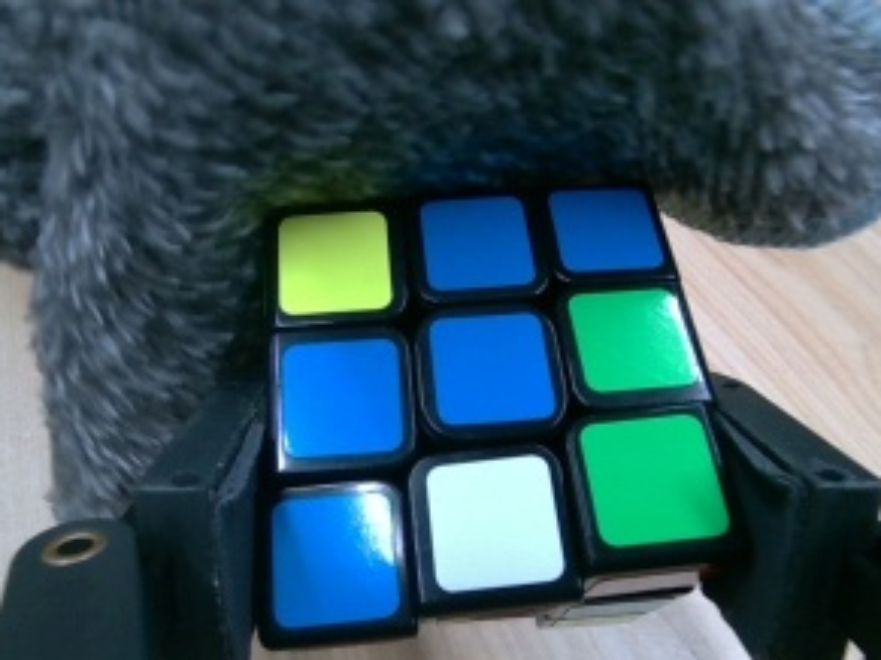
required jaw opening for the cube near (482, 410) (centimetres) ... 5
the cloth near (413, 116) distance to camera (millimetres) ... 94
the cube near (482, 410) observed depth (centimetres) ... 8
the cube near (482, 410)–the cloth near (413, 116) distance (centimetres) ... 4
